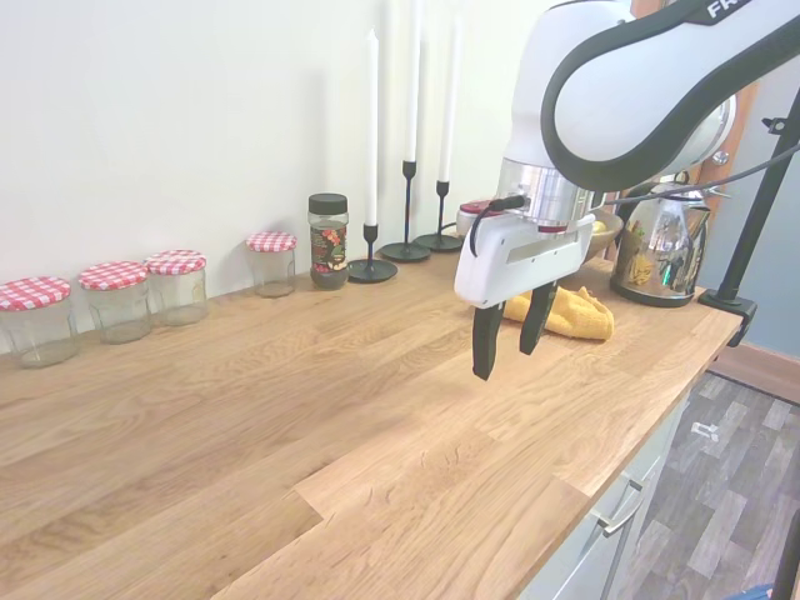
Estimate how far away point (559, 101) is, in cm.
32.5
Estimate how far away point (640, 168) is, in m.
0.31
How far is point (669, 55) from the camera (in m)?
0.28
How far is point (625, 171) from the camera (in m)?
0.32
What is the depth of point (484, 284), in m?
0.43
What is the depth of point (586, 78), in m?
0.31
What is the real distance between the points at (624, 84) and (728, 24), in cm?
5.6
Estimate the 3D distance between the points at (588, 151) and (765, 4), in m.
0.11
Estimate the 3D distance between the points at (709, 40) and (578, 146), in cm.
8.6
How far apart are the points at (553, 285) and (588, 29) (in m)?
0.26
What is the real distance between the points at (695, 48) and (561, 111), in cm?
7.9
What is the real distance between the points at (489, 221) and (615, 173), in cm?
12.4
